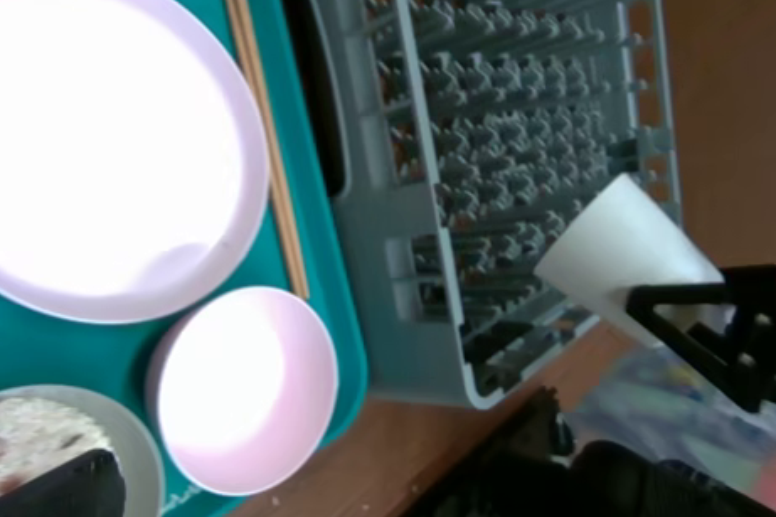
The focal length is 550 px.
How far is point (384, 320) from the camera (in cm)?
41.0
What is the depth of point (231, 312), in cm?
32.5
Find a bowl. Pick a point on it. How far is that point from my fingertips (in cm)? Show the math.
Where the fingertips would meet: pixel (379, 480), depth ~ 9.5 cm
Bowl: pixel (243, 374), depth ~ 35.3 cm
Forward = object depth - fingertip depth = 35.3 - 9.5 = 25.8 cm
Right of the fingertips ~ -9.0 cm
Down from the fingertips ~ 2.3 cm
Distance = sqrt(forward**2 + right**2 + down**2) = sqrt(25.8**2 + (-9.0)**2 + 2.3**2) = 27.4 cm
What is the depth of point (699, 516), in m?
0.08
